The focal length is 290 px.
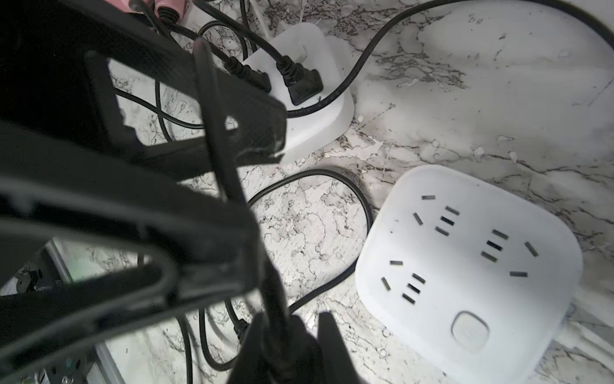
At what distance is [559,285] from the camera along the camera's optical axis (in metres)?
0.154

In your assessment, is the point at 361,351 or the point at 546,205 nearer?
the point at 546,205

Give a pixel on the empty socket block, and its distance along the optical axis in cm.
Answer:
(465, 275), 17.1 cm

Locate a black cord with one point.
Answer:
(219, 147)

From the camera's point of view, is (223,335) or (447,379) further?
(223,335)

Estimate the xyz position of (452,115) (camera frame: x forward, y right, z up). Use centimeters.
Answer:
(21.0, 10.3, 5.1)

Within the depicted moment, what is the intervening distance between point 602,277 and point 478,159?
0.276 feet

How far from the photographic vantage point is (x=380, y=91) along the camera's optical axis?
0.234 metres

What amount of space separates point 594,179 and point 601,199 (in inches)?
0.42

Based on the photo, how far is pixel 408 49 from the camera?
0.228 m

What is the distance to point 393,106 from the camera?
8.98 inches

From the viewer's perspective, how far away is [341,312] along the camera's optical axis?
228 millimetres

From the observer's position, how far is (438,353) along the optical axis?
0.172m

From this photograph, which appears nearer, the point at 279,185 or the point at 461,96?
the point at 461,96

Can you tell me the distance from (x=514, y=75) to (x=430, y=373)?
19.0cm

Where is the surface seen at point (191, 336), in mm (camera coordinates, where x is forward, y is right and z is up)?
(287, -111, -126)

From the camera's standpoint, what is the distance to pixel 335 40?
0.843ft

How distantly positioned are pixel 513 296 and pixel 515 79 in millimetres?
129

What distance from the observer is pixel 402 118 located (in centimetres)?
22.4
